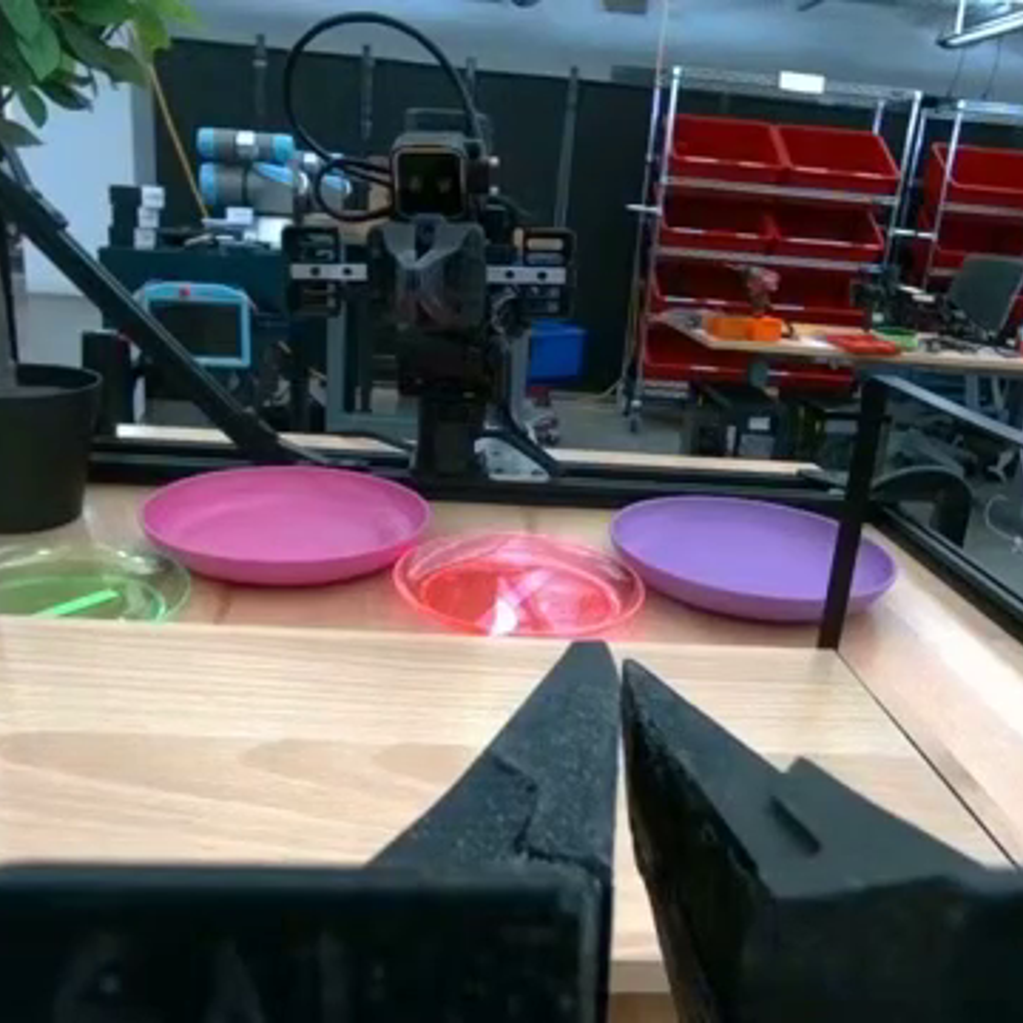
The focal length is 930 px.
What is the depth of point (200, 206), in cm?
263.3
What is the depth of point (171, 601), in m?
0.520
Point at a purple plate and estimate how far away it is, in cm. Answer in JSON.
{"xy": [731, 552], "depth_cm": 65.2}
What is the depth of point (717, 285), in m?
3.925
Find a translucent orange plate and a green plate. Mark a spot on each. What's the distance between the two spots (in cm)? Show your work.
Translucent orange plate: pixel (498, 583), depth ~ 58.1 cm
Green plate: pixel (75, 581), depth ~ 53.5 cm
Offset in the image plane ~ 24.6 cm
Depth offset = 58.1 - 53.5 = 4.6 cm
Total distance = sqrt(offset in the image plane**2 + depth offset**2) = sqrt(24.6**2 + 4.6**2) = 25.0 cm
